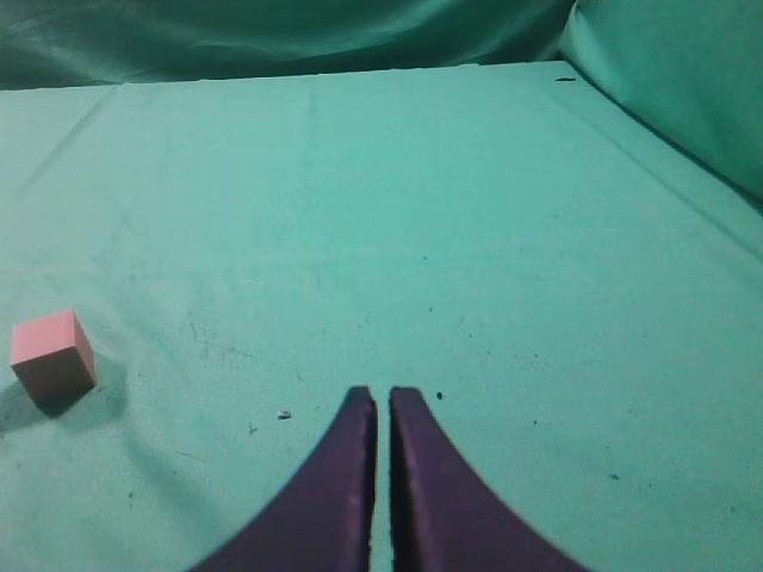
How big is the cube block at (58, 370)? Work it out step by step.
Physical size ≈ 4.8 cm
Opposite edges: (33, 320), (74, 401)
Apparent size = √((74 - 33)² + (401 - 320)²) = 91 px
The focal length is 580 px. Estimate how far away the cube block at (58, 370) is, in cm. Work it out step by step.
Distance = focal length · physical size / apparent size = 580 · 4.8 / 91 = 30.6 cm
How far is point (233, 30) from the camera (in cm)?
68.6
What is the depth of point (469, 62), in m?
0.718
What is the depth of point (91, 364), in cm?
32.0
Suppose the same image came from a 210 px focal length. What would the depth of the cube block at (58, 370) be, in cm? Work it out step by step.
Distance = focal length · physical size / apparent size = 210 · 4.8 / 91 = 11.1 cm
